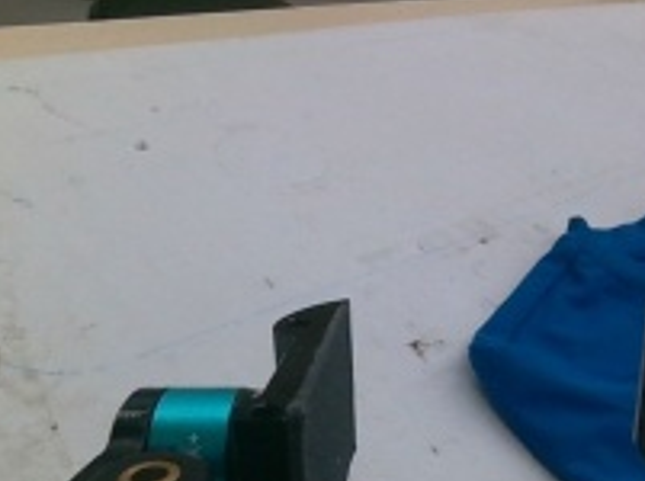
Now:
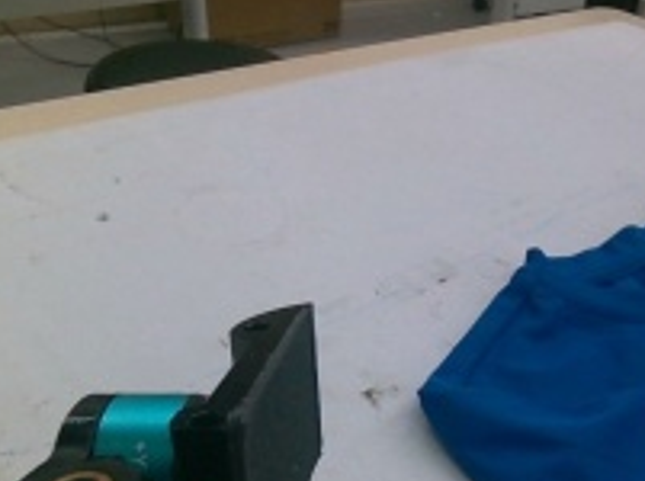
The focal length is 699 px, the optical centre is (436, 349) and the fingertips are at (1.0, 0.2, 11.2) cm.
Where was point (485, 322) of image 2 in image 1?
[529, 285]
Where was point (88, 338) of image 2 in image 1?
[132, 265]
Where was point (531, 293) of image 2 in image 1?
[574, 261]
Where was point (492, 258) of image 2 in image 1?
[531, 223]
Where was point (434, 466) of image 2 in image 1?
[482, 421]
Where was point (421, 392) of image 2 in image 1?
[469, 348]
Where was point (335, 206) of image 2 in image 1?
[375, 157]
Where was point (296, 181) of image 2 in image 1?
[335, 128]
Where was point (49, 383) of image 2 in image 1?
[95, 306]
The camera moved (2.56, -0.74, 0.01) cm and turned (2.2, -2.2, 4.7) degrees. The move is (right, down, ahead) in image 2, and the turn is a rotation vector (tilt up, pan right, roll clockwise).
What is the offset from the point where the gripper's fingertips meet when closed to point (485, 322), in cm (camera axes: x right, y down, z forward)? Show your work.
Same point in image 1: (529, 285)
Lens distortion: small
Without the rotation = (529, 285) rotated by (-2.2, 2.2, -4.7) degrees = (552, 303)
Parallax in x = 552 − 485 = 67 px
Pixels from centre = 552 − 436 = 116 px
Depth = (focal length × move right − pixels from centre × move ahead) ÷ parallax = (699 × 2.56 − 116 × 0.01) ÷ 67 = (1789.44 − 1.16) ÷ 67 = 1788.28 ÷ 67 = 26.7 cm
Right of the camera = (x − centre x) × depth ÷ focal length = (485 − 436) × 26.7 ÷ 699 = 1.9 cm
Down from the camera = (y − centre y) × depth ÷ focal length = (322 − 349) × 26.7 ÷ 699 = -1.0 cm
From the fingertips = (right, down, depth) − fingertips = (1.9, -1.0, 26.7) − (1.0, 0.2, 11.2) = (0.9, -1.2, 15.5) cm
Between the fingers? no
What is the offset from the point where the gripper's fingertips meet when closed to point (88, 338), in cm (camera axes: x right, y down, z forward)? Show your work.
Same point in image 1: (132, 265)
Lens distortion: small
Without the rotation = (132, 265) rotated by (-2.2, 2.2, -4.7) degrees = (160, 317)
Parallax in x = 160 − 88 = 72 px
Pixels from centre = 160 − 436 = -276 px
Depth = (focal length × move right − pixels from centre × move ahead) ÷ parallax = (699 × 2.56 − (-276) × 0.01) ÷ 72 = (1789.44 − (-2.76)) ÷ 72 = 1792.2 ÷ 72 = 24.9 cm
Right of the camera = (x − centre x) × depth ÷ focal length = (88 − 436) × 24.9 ÷ 699 = -12.4 cm
Down from the camera = (y − centre y) × depth ÷ focal length = (338 − 349) × 24.9 ÷ 699 = -0.4 cm
From the fingertips = (right, down, depth) − fingertips = (-12.4, -0.4, 24.9) − (1.0, 0.2, 11.2) = (-13.4, -0.6, 13.7) cm
Between the fingers? no
